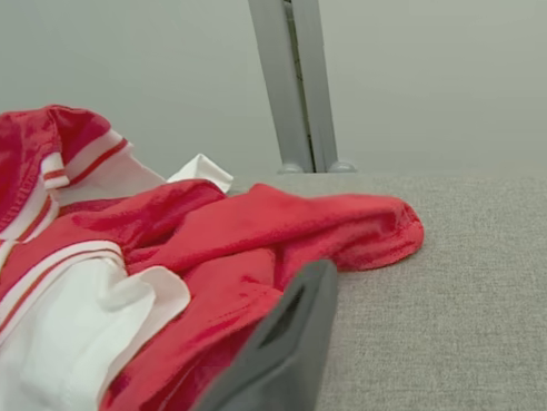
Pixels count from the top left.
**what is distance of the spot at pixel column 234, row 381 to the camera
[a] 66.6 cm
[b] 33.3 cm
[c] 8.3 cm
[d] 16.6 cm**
c

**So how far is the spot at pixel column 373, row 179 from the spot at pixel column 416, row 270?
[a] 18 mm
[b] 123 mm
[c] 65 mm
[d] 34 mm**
b

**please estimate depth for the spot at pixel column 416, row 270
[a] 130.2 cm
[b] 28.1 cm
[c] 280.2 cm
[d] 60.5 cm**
b

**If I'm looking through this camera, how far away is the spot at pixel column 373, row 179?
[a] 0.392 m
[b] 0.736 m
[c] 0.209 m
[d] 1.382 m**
a

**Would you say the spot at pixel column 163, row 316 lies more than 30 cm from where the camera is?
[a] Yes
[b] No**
b

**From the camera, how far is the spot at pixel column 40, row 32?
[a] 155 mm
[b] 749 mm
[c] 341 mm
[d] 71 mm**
b

